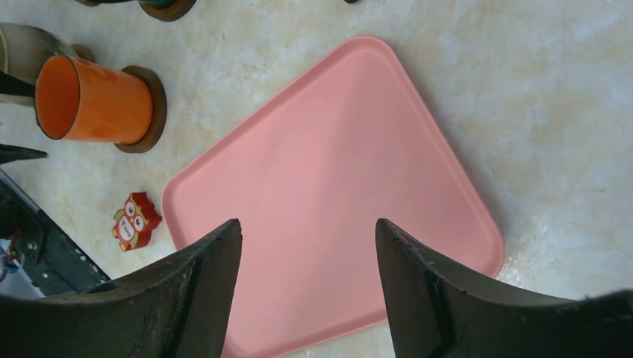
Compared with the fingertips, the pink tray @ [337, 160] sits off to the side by 2 cm right.
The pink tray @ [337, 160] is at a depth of 29 cm.
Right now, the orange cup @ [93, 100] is 30 cm from the gripper tips.
